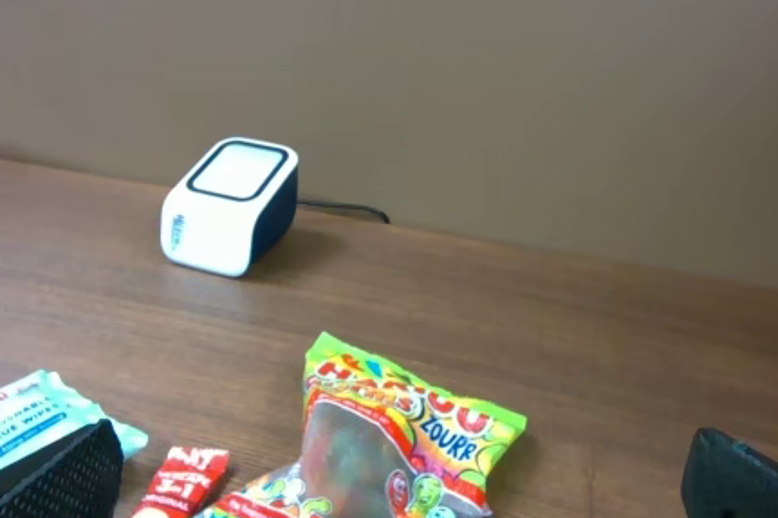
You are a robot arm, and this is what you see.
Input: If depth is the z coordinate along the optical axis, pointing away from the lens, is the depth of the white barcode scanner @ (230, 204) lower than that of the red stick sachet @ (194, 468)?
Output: No.
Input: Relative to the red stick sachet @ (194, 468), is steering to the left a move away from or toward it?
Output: Toward.
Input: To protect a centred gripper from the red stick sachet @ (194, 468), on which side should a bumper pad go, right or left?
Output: Left.
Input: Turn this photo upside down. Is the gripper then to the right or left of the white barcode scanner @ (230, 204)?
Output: Left.
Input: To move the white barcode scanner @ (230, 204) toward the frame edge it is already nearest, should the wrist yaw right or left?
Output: Right.
